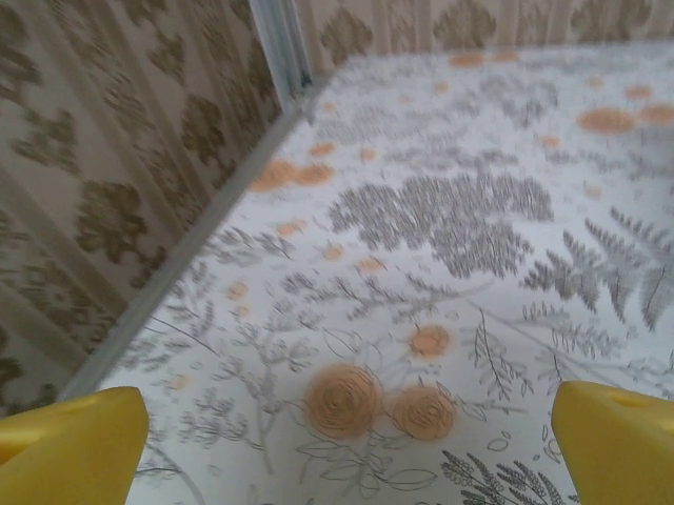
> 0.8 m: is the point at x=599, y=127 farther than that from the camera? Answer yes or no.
No
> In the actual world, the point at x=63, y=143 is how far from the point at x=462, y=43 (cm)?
41.6 cm
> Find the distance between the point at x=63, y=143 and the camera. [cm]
28.7 cm
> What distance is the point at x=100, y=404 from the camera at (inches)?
3.2 in
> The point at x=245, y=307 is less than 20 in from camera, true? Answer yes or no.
Yes
